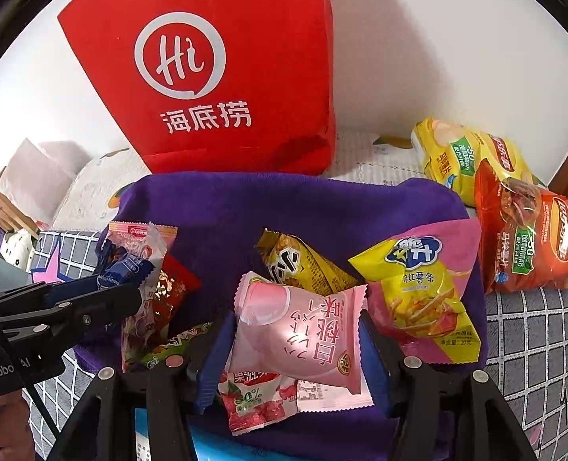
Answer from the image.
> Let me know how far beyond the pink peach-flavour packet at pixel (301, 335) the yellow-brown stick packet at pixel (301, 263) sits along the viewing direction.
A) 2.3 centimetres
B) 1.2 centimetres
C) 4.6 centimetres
C
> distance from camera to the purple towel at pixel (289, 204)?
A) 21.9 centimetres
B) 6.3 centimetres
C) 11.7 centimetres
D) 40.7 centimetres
A
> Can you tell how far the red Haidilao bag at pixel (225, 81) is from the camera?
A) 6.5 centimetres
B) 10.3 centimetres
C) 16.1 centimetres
C
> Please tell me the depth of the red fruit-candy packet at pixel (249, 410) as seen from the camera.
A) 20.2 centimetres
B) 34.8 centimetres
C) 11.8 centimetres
C
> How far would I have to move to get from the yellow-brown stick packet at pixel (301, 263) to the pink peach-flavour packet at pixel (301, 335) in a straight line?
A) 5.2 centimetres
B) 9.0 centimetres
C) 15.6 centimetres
A
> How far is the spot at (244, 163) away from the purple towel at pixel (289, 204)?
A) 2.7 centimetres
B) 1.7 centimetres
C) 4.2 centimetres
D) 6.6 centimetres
D
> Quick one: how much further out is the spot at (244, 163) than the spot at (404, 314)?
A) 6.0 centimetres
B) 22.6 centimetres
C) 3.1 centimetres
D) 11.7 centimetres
D
